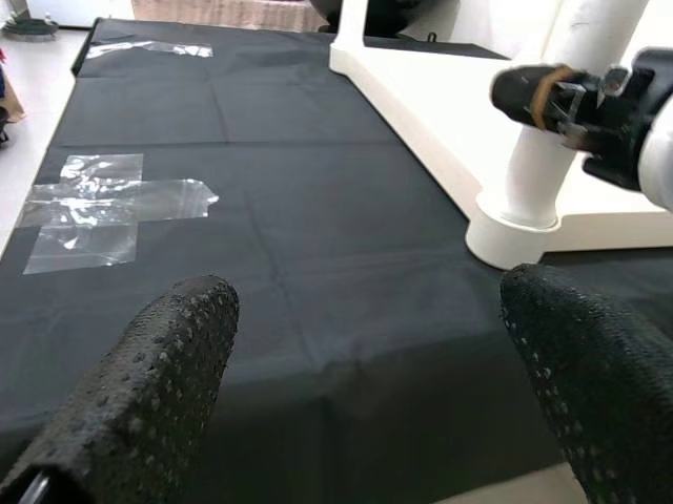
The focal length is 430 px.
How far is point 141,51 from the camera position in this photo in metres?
0.665

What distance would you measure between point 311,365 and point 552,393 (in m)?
0.157

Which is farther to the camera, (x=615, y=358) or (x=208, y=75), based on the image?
(x=208, y=75)

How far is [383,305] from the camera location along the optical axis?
261mm

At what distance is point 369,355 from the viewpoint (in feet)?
0.758

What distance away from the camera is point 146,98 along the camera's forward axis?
0.500 metres

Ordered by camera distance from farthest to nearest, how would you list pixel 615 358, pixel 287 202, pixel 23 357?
pixel 287 202 > pixel 23 357 > pixel 615 358

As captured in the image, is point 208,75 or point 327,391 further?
point 208,75

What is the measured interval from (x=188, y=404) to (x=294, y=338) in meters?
0.162

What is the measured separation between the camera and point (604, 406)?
0.065 meters

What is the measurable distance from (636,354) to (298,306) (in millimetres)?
200

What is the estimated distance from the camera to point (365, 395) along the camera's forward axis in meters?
0.227

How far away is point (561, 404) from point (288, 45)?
842 millimetres

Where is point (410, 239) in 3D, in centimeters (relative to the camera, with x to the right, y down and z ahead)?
(5.3, -0.9, 32.7)

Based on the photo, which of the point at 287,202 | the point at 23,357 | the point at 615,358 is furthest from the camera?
the point at 287,202

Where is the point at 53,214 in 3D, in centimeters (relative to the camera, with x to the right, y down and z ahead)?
(-20.7, -2.6, 30.6)

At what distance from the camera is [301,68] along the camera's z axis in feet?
2.284

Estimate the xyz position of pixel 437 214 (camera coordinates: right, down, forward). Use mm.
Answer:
(82, -31, 366)

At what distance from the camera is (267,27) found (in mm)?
1135

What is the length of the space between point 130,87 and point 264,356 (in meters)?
0.459

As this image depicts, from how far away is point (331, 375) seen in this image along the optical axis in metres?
0.223

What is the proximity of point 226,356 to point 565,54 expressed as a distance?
0.246 m

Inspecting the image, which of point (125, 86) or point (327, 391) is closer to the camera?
point (327, 391)
